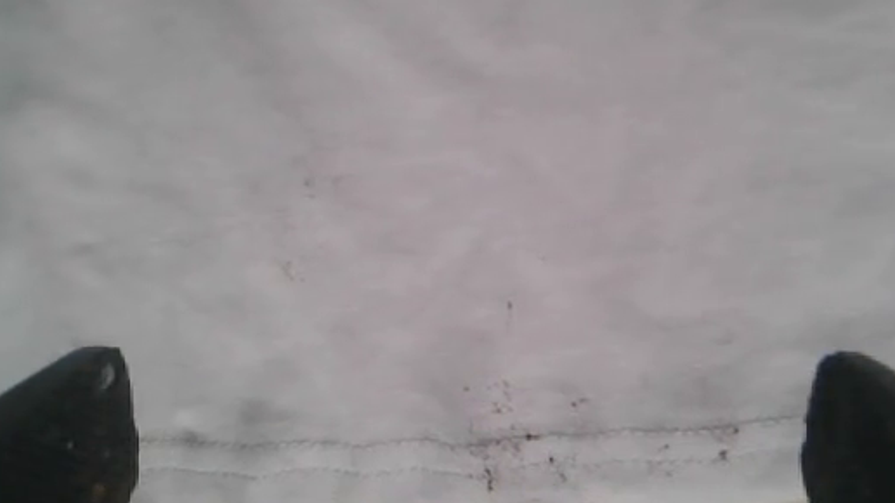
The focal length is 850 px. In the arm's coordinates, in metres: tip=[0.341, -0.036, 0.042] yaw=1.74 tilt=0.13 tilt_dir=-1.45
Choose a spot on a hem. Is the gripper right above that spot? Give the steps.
Hem: at (474, 458)
Spot straight below the gripper: (499, 240)
Error right in the picture ≈ -0.003 m
Error up in the picture ≈ -0.049 m
Picture right, in the arm's axes = (cos(yaw), sin(yaw)) = (cos(1.74), sin(1.74)) = (-0.168, 0.986)
Picture up, in the arm's axes = (-sin(yaw), cos(yaw)) = (-0.986, -0.168)
Move = error right × picture right + error up × picture up = -0.003 × (-0.168, 0.986) + (-0.049) × (-0.986, -0.168) = (0.049, 0.005) m
New position = tip + move = (0.341, -0.036) + (0.049, 0.005) = (0.390, -0.031) m
Length of the move = √(0.049² + 0.005²) = 0.049 m
Lined up (within 0.02 m)? 0.049 ≥ 0.02, so no
